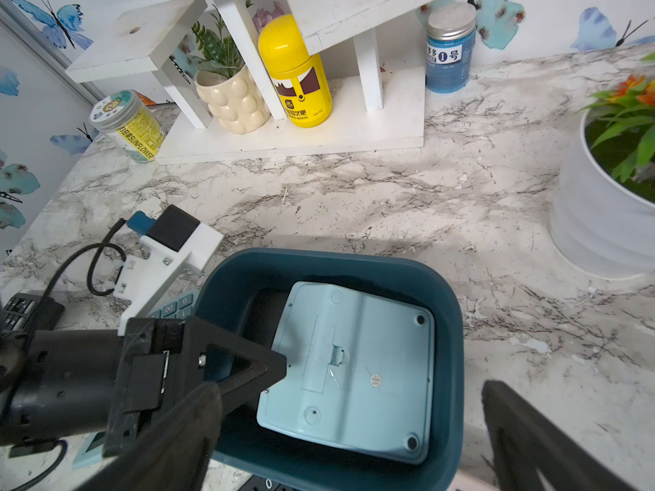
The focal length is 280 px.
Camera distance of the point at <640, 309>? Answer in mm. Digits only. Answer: 223
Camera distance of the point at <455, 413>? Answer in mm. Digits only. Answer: 176
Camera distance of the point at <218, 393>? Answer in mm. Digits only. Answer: 103
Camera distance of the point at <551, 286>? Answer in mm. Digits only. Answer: 252
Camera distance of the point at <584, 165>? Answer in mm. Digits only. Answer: 185
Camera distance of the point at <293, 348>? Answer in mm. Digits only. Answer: 232
